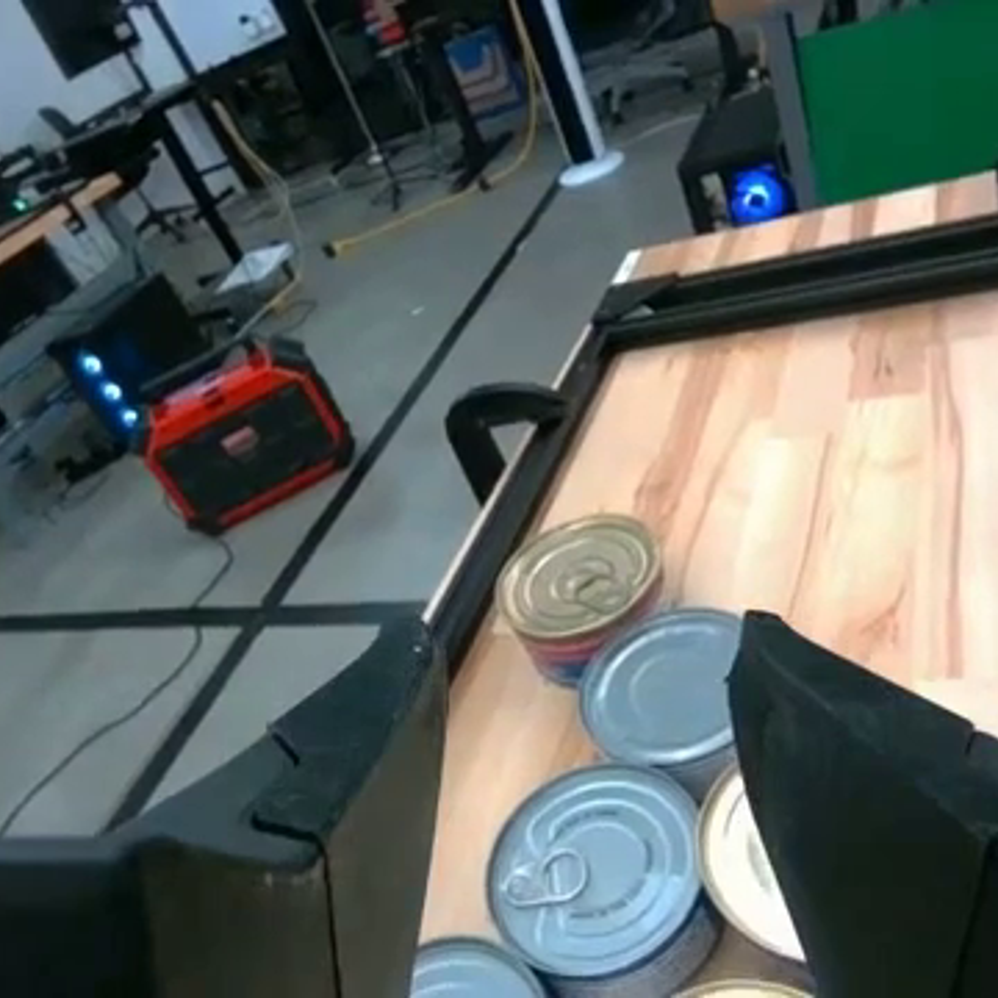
Which side of the frame should the arm head for if it wants to avoid the silver-topped tin near (655, 719): left or right? Answer: Left.
Would the NumPy slice img[:, :img.shape[1] // 2] include the silver-topped tin near (655, 719)? Answer: No.
